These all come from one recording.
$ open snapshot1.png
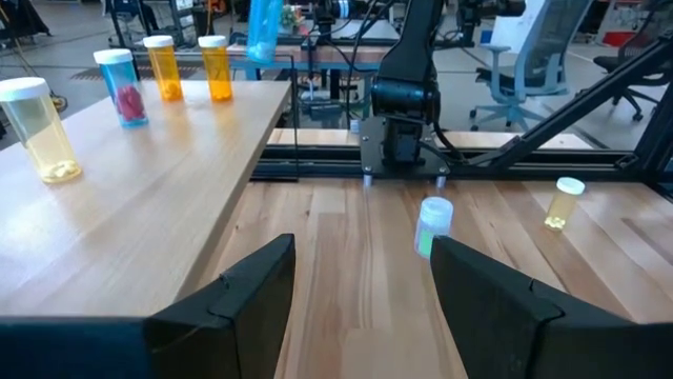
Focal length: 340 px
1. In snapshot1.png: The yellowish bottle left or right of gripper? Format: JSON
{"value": "left"}
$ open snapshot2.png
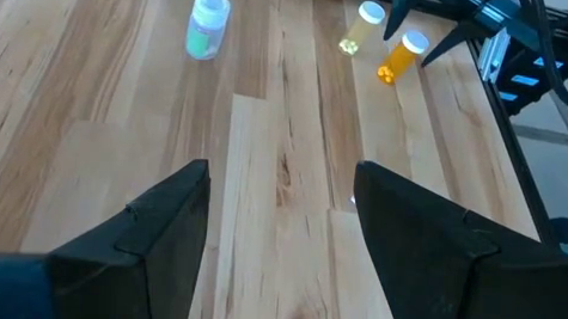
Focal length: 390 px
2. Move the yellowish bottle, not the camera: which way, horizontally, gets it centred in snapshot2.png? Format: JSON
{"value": "left"}
